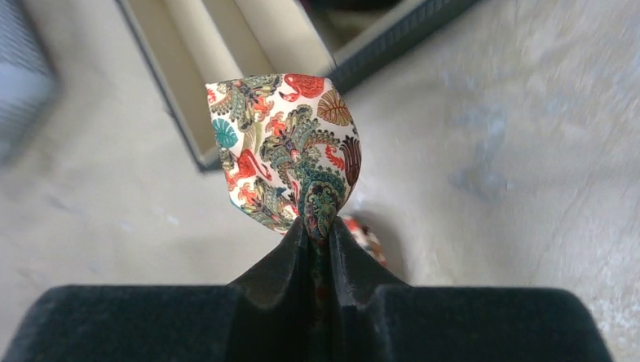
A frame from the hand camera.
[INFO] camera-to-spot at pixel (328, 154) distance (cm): 13.1
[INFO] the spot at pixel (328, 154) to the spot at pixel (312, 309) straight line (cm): 5.5
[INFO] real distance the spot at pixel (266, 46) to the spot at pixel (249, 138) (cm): 14.9
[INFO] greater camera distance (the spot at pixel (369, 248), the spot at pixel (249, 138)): spot at pixel (369, 248)
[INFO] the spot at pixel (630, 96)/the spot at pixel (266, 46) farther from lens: spot at pixel (266, 46)
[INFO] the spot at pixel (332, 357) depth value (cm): 10.2
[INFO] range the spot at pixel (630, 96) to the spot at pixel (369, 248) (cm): 16.9
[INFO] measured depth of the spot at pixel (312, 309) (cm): 10.8
